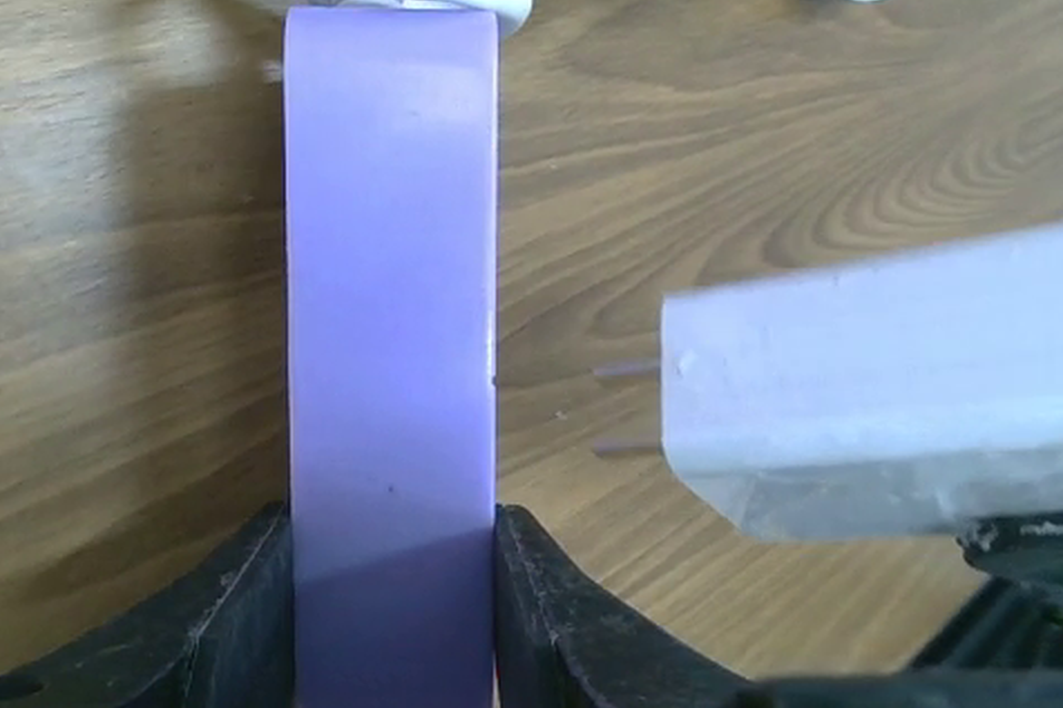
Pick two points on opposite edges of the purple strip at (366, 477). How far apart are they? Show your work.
Physical span ≈ 3.0 cm
Endpoints: (291, 477), (492, 477)
Span in pixels = 492 − 291 = 201 px
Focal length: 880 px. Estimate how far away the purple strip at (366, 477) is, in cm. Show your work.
Distance from the camera = focal length × physical span / span in pixels = 880 × 3.0 / 201 = 13.1 cm
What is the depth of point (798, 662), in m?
0.31
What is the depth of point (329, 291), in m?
0.13
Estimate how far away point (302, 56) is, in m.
0.12
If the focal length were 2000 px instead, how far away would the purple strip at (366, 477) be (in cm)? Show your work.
Distance from the camera = focal length × physical span / span in pixels = 2000 × 3.0 / 201 = 29.9 cm
